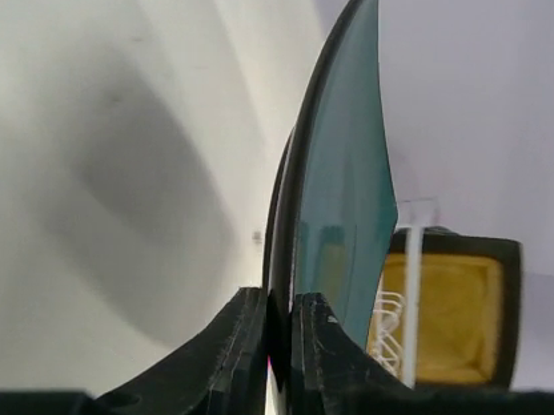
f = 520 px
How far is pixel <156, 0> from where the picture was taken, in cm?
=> about 27.7 centimetres
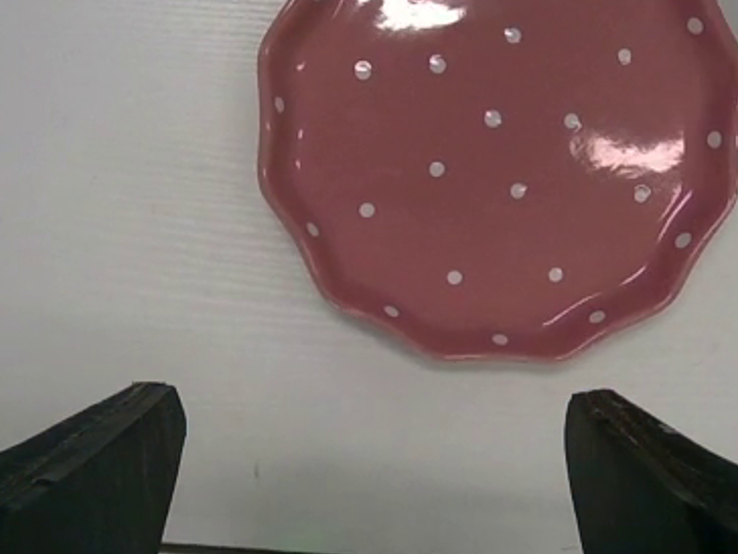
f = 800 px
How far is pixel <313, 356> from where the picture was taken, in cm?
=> about 34.2 centimetres
